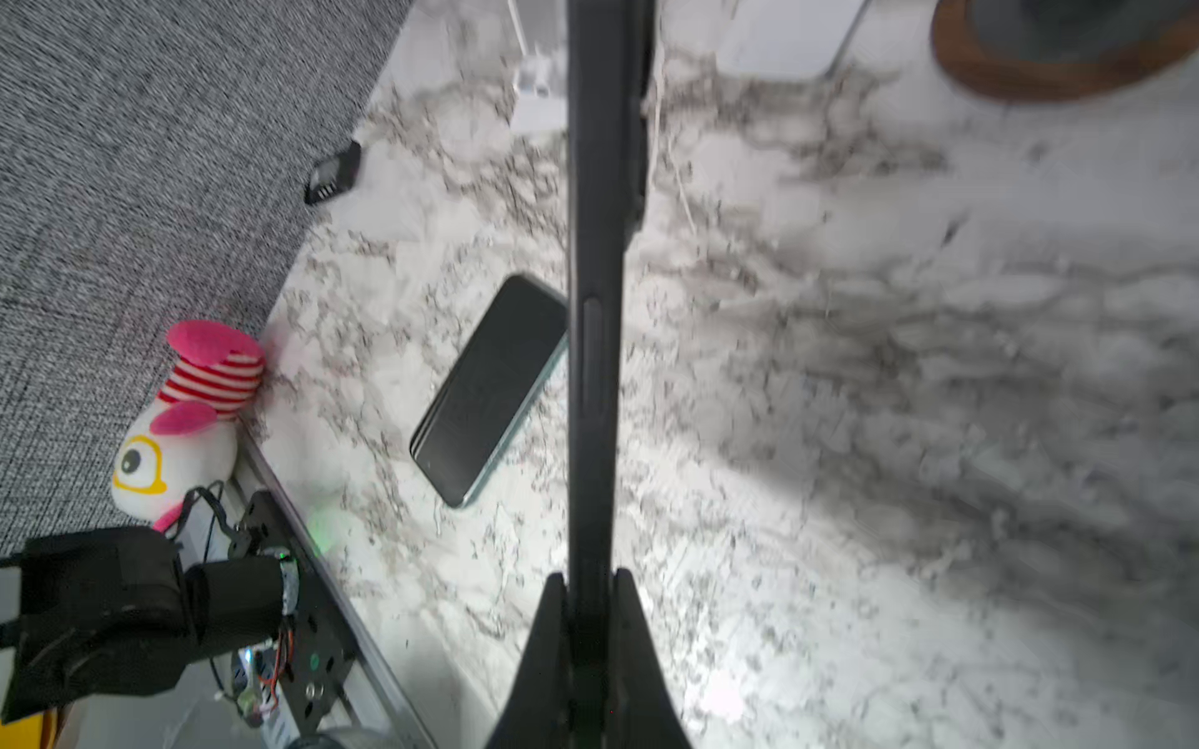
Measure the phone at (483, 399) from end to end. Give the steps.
Physical size ≈ 14.8 cm
Opposite edges: (432, 485), (550, 288)
Size in the image = √((550 - 432)² + (485 - 288)²) = 230 px
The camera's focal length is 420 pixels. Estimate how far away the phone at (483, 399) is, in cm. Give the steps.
Depth = focal length × physical size / size in the image = 420 × 14.8 / 230 = 27.0 cm
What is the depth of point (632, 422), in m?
0.236
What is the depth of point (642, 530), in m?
0.220
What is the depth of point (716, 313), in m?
0.225
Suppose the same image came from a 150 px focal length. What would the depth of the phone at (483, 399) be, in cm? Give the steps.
Depth = focal length × physical size / size in the image = 150 × 14.8 / 230 = 9.7 cm
